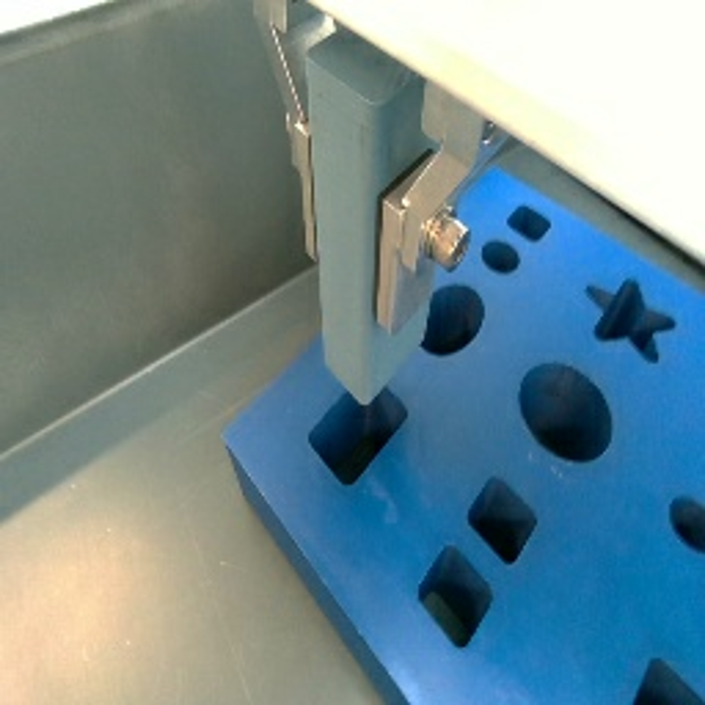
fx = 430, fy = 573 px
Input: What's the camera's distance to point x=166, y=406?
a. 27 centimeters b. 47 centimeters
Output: a.
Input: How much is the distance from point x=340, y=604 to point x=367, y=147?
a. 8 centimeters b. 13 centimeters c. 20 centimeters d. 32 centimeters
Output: b.
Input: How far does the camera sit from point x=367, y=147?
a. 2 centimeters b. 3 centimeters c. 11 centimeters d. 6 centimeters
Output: c.
